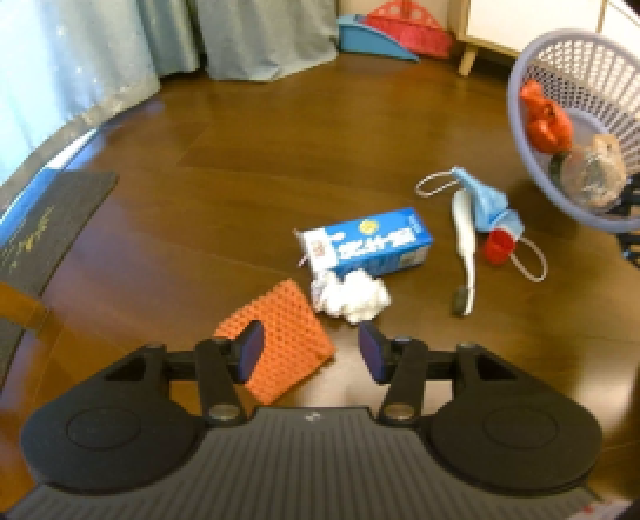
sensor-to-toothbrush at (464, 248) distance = 0.303 meters
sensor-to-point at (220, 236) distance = 0.347 meters
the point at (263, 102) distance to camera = 0.537 meters
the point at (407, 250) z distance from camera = 0.274 meters
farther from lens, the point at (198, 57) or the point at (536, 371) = the point at (198, 57)
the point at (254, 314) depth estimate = 0.261 meters
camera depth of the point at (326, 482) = 0.041 meters
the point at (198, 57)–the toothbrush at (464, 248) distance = 0.780 meters
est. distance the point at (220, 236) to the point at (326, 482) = 0.333 meters
